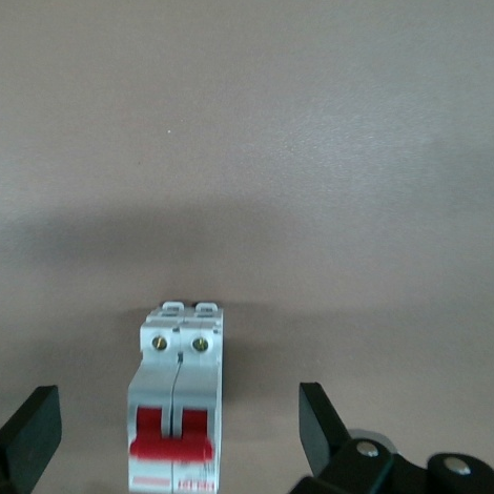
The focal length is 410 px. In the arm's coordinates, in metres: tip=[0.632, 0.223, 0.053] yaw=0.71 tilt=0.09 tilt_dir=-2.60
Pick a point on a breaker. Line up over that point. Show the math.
Breaker: pixel (175, 394)
Where the gripper would land: (179, 391)
Error right in the image ≈ -0.002 m
Error up in the image ≈ 0.001 m
Image right, in the arm's axes = (cos(yaw), sin(yaw)) = (cos(0.71), sin(0.71)) = (0.758, 0.652)
Image up, in the arm's axes = (-sin(yaw), cos(yaw)) = (-0.652, 0.758)
Move = error right × image right + error up × image up = -0.002 × (0.758, 0.652) + 0.001 × (-0.652, 0.758) = (-0.002, -0.001) m
New position = tip + move = (0.632, 0.223) + (-0.002, -0.001) = (0.630, 0.222) m
Distance to move = √((-0.002)² + (-0.001)²) = 0.002 m
Lined up to begin with (within 0.02 m)? 0.002 < 0.02, so yes
